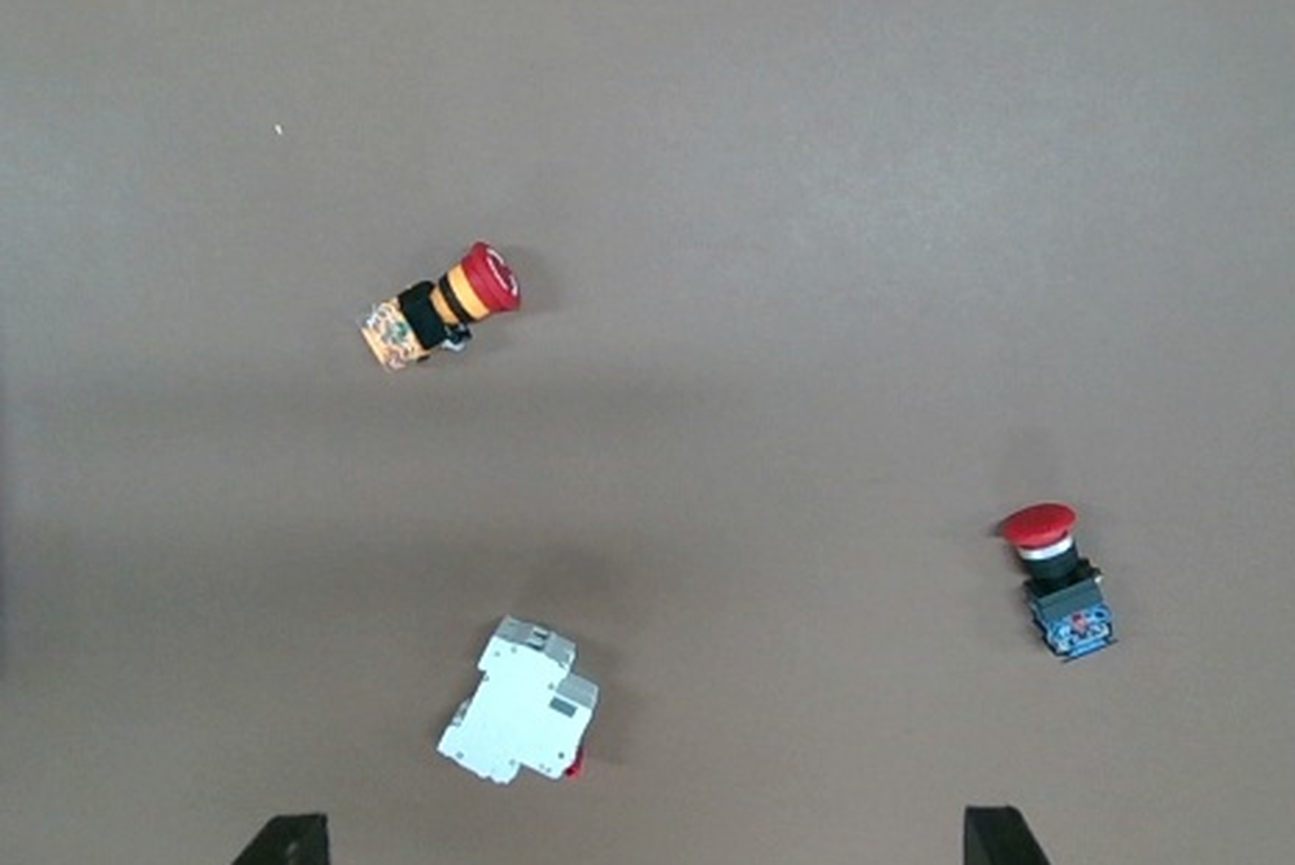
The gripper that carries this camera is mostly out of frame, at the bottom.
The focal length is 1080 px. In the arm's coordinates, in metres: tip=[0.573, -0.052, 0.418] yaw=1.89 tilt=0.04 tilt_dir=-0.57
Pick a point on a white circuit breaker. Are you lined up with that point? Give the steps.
White circuit breaker: pixel (529, 713)
Where the gripper would land: (713, 440)
Offset right in the image ≈ -0.099 m
Offset up in the image ≈ -0.139 m
Image right, in the arm's axes = (cos(yaw), sin(yaw)) = (cos(1.89), sin(1.89)) = (-0.314, 0.949)
Image up, in the arm's axes = (-sin(yaw), cos(yaw)) = (-0.949, -0.314)
Move = offset right * image right + offset up * image up = -0.099 * (-0.314, 0.949) + (-0.139) * (-0.949, -0.314) = (0.163, -0.050) m
Target = tip + move = (0.573, -0.052) + (0.163, -0.050) = (0.736, -0.102) m
Distance to move = sqrt(0.163^2 + (-0.050)^2) = 0.170 m
Lined up (within 0.02 m)? 0.170 >= 0.02, so no
